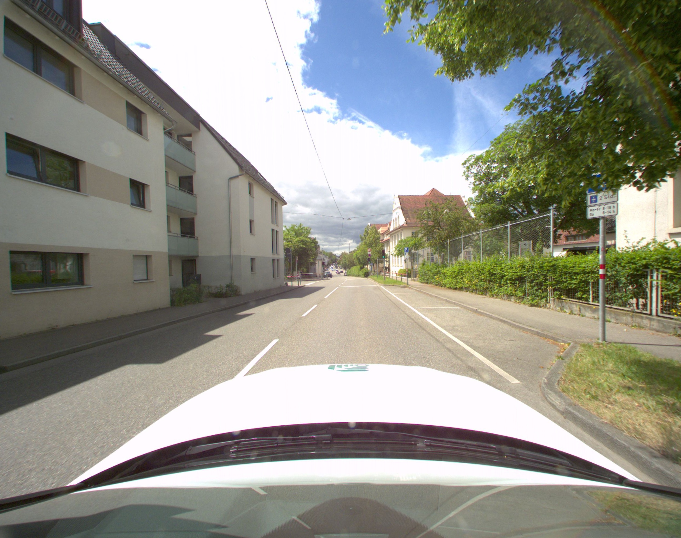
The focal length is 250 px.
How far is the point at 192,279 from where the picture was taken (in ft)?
52.6

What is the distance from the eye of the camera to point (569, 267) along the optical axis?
24.2ft

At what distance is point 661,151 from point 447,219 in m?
15.0

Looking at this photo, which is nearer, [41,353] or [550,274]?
[41,353]

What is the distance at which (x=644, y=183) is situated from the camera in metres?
2.57

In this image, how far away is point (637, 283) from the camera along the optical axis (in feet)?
18.6

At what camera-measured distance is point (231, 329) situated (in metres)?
7.05

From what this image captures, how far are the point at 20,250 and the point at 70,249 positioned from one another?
3.64 feet

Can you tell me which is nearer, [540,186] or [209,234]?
[540,186]

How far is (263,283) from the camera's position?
70.0 ft

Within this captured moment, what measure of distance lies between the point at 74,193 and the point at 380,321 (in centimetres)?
994

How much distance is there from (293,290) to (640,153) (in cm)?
2196

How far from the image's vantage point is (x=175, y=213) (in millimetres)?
16799

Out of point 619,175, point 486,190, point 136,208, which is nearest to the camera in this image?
point 619,175

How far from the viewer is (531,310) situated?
320 inches

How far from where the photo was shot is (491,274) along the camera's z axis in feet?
38.6

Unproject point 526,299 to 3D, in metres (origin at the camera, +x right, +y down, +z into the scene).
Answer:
(6.51, 1.14, 9.14)

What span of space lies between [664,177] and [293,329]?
6.72 metres

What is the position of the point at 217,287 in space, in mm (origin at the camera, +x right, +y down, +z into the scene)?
(-7719, 1182, 15408)

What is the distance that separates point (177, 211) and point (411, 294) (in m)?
15.6

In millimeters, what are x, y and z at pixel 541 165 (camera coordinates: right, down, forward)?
(2060, -1057, 2669)

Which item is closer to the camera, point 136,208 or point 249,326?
point 249,326

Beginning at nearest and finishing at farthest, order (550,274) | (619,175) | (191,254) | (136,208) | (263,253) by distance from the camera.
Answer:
1. (619,175)
2. (550,274)
3. (136,208)
4. (191,254)
5. (263,253)
